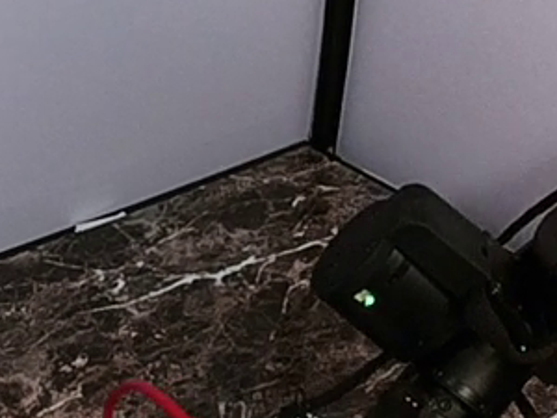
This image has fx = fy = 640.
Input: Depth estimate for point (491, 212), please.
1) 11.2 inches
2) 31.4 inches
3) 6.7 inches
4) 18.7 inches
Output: 2
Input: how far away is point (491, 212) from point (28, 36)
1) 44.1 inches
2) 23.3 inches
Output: 2
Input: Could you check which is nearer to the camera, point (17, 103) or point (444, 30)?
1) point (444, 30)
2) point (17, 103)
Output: 2
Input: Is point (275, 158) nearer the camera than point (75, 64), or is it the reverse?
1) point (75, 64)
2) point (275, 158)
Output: 1
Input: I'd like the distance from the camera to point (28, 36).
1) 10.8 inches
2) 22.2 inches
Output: 2
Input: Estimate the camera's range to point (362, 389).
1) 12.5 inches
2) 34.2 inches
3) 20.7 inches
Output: 3
